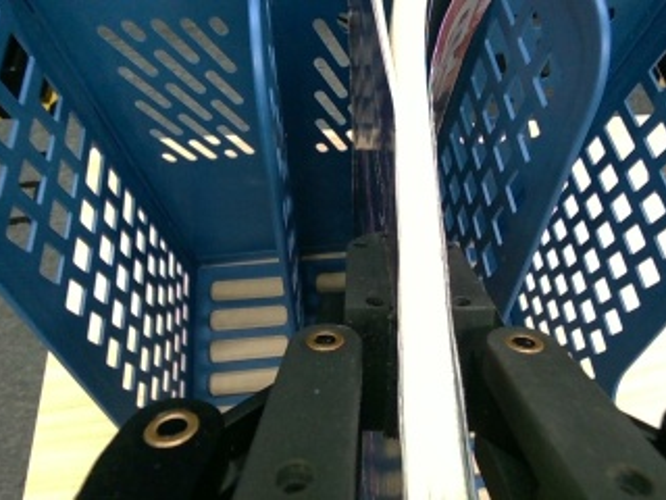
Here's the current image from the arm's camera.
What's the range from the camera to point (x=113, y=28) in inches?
Approx. 7.0 inches.

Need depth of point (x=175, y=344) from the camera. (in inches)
Approx. 11.8 inches.

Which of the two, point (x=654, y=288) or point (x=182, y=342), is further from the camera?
Point (x=182, y=342).

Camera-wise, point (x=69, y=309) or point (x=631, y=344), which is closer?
Point (x=69, y=309).

